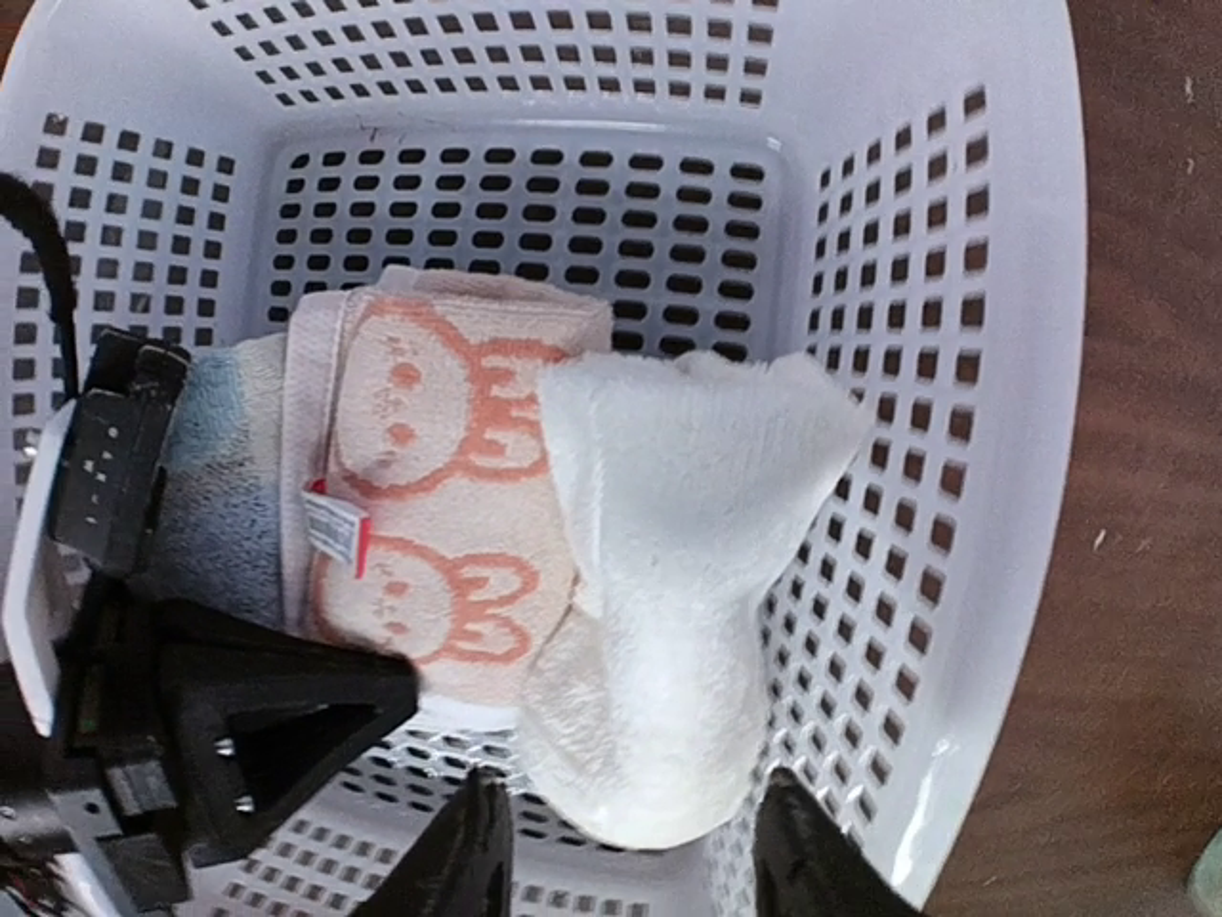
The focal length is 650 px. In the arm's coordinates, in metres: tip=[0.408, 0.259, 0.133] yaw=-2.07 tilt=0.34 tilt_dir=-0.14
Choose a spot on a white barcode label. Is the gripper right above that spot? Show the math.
White barcode label: at (337, 526)
Spot straight below the gripper: (656, 679)
Gap right in the image ≈ -0.081 m
Gap up in the image ≈ 0.031 m
Image right, in the arm's axes = (cos(yaw), sin(yaw)) = (cos(-2.07), sin(-2.07)) = (-0.479, -0.878)
Image up, in the arm's axes = (-sin(yaw), cos(yaw)) = (0.878, -0.479)
Move = gap right · image right + gap up · image up = -0.081 · (-0.479, -0.878) + 0.031 · (0.878, -0.479) = (0.066, 0.056) m
New position = tip + move = (0.408, 0.259) + (0.066, 0.056) = (0.474, 0.315) m
Length of the move = √(0.066² + 0.056²) = 0.087 m
Lined up (within 0.02 m)? 0.087 ≥ 0.02, so no
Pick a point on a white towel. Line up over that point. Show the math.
White towel: at (697, 463)
Spot straight below the gripper: (656, 679)
Gap right in the image ≈ 0.009 m
Gap up in the image ≈ 0.048 m
Image right, in the arm's axes = (cos(yaw), sin(yaw)) = (cos(-2.07), sin(-2.07)) = (-0.479, -0.878)
Image up, in the arm's axes = (-sin(yaw), cos(yaw)) = (0.878, -0.479)
Move = gap right · image right + gap up · image up = 0.009 · (-0.479, -0.878) + 0.048 · (0.878, -0.479) = (0.038, -0.031) m
New position = tip + move = (0.408, 0.259) + (0.038, -0.031) = (0.446, 0.228) m
Length of the move = √(0.038² + (-0.031)²) = 0.049 m
Lined up to begin with (within 0.02 m)? 0.049 ≥ 0.02, so no
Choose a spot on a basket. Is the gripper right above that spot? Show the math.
Basket: at (837, 180)
Spot straight below the gripper: (656, 679)
Gap right in the image ≈ 0.048 m
Gap up in the image ≈ 0.119 m
Image right, in the arm's axes = (cos(yaw), sin(yaw)) = (cos(-2.07), sin(-2.07)) = (-0.479, -0.878)
Image up, in the arm's axes = (-sin(yaw), cos(yaw)) = (0.878, -0.479)
Move = gap right · image right + gap up · image up = 0.048 · (-0.479, -0.878) + 0.119 · (0.878, -0.479) = (0.081, -0.099) m
New position = tip + move = (0.408, 0.259) + (0.081, -0.099) = (0.489, 0.160) m
Length of the move = √(0.081² + (-0.099)²) = 0.128 m
Lined up (within 0.02 m)? 0.128 ≥ 0.02, so no
